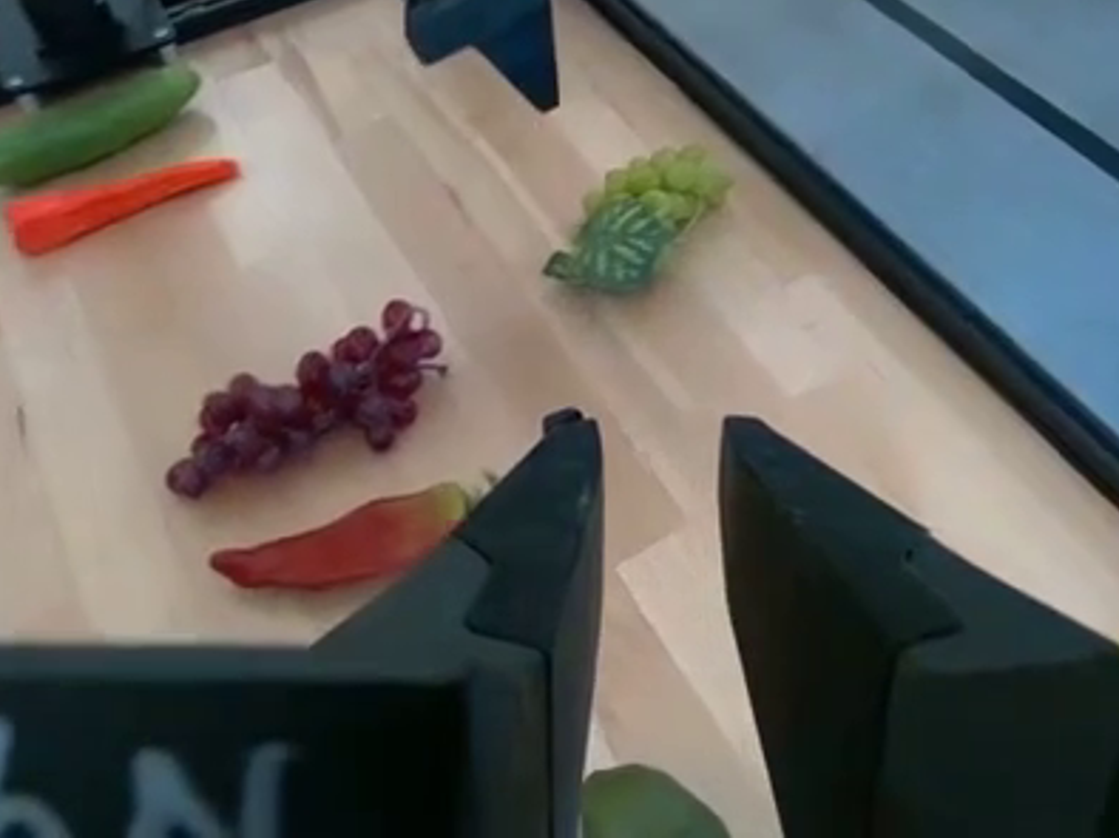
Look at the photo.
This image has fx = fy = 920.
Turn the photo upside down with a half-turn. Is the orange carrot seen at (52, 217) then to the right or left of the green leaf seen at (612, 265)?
right

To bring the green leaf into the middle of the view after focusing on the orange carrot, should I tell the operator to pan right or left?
right

